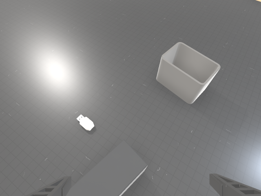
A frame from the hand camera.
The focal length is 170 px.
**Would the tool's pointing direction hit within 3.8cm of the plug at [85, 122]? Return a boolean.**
False

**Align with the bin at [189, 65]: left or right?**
Right

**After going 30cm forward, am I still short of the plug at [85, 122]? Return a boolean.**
False

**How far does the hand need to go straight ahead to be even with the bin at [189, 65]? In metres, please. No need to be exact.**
Approx. 0.25m

